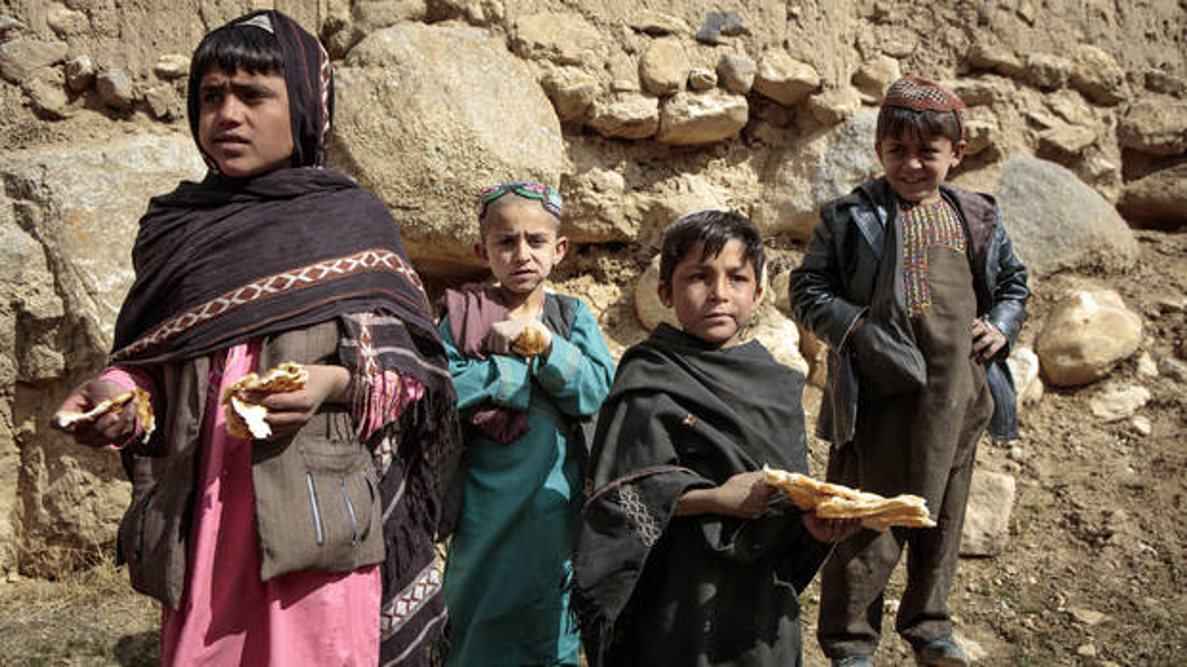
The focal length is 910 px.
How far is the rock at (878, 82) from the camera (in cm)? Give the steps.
Opposite edges: (896, 59), (863, 100)
Actual span: about 29.7 cm
Apparent span = sqrt((896 - 863)^2 + (100 - 59)^2) = 53 px
Distance from the camera = focal length * actual span / apparent span = 910 * 29.7 / 53 = 509.9 cm
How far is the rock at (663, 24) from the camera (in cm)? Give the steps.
Opposite edges: (631, 17), (691, 31)
Actual span: about 30.7 cm
Apparent span = sqrt((691 - 631)^2 + (31 - 17)^2) = 62 px
Distance from the camera = focal length * actual span / apparent span = 910 * 30.7 / 62 = 450.6 cm
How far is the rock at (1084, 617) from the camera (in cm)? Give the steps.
Opposite edges: (1066, 611), (1105, 617)
Actual span: about 15.0 cm
Apparent span = sqrt((1105 - 1066)^2 + (617 - 611)^2) = 39 px
Distance from the camera = focal length * actual span / apparent span = 910 * 15.0 / 39 = 350.0 cm
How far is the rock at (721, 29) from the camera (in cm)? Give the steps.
Opposite edges: (694, 36), (744, 19)
Actual span: about 26.5 cm
Apparent span = sqrt((744 - 694)^2 + (36 - 19)^2) = 53 px
Distance from the camera = focal length * actual span / apparent span = 910 * 26.5 / 53 = 455.0 cm
